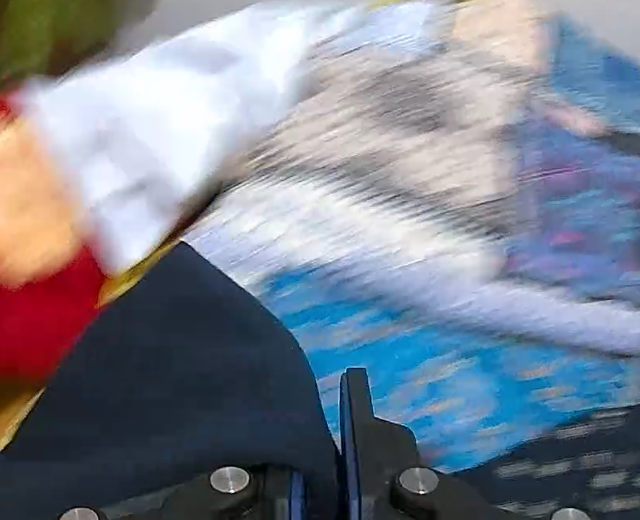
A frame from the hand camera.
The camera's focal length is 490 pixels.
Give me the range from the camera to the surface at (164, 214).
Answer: The surface at (164, 214) sits about 336 millimetres away.
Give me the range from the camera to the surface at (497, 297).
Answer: The surface at (497, 297) sits about 288 millimetres away.
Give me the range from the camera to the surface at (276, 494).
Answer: The surface at (276, 494) sits about 81 millimetres away.
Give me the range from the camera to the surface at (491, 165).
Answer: The surface at (491, 165) sits about 395 millimetres away.
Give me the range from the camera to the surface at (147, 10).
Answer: The surface at (147, 10) sits about 1343 millimetres away.
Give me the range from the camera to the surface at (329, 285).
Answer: The surface at (329, 285) sits about 293 millimetres away.
